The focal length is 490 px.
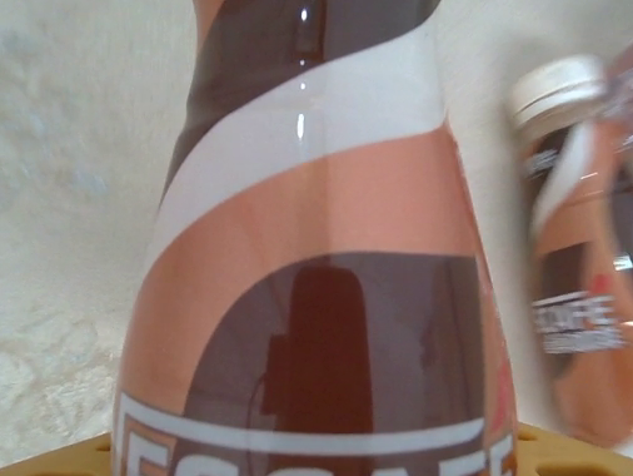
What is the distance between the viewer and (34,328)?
0.547 ft

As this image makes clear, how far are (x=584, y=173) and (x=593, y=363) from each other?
0.220 ft

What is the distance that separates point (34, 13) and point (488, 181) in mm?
188

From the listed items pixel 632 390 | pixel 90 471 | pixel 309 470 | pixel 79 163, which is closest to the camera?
pixel 309 470

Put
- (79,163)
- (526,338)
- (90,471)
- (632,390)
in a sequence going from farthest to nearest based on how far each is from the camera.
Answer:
(526,338) → (79,163) → (632,390) → (90,471)

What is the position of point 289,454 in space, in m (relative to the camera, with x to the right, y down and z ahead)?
(-0.003, 0.021, 0.046)

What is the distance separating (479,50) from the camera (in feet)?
0.71

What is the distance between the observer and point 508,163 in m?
0.21

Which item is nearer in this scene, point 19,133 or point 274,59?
point 274,59

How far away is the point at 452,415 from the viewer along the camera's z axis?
1.91 inches

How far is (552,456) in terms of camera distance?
71 mm

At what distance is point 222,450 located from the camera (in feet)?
0.15

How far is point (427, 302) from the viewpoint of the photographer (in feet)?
0.16

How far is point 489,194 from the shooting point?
0.687 feet

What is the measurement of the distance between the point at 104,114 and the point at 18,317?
0.08 metres

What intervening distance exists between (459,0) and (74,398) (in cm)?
22.3

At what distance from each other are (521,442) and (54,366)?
15.5cm

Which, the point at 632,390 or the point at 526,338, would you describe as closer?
the point at 632,390

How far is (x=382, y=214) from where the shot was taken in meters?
0.05

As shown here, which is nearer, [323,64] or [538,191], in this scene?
[323,64]

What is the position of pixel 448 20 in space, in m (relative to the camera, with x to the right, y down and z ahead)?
(0.057, -0.093, 0.214)

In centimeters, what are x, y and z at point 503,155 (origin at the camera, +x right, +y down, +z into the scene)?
(8.1, -3.5, 21.3)

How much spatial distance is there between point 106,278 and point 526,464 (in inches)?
5.90
